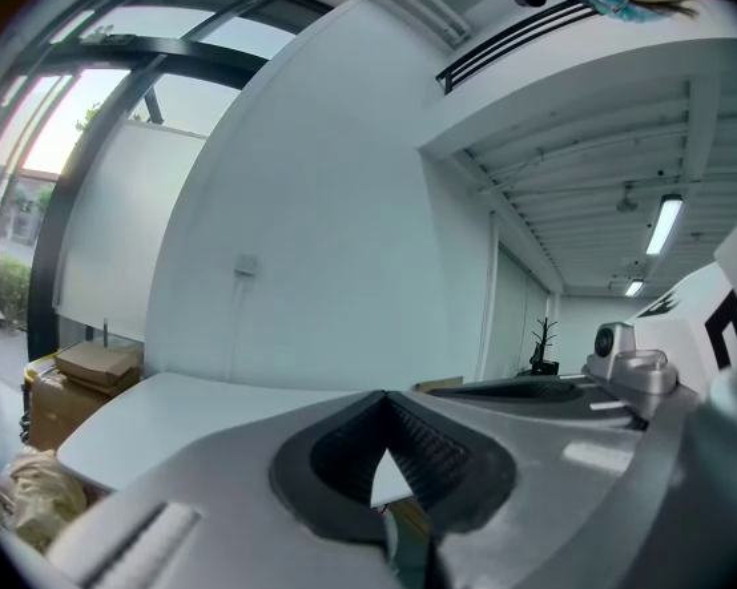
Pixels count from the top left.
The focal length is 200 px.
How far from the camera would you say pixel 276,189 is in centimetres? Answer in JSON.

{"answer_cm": 81.0}

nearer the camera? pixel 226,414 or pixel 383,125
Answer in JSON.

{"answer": "pixel 226,414"}

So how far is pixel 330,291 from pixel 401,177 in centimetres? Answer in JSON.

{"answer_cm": 85.9}

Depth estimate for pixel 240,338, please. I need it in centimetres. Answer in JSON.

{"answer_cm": 75.8}

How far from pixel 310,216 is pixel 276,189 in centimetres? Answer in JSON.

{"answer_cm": 20.0}

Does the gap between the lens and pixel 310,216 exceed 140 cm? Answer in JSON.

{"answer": false}

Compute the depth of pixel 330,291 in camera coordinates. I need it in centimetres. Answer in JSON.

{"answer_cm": 95.9}

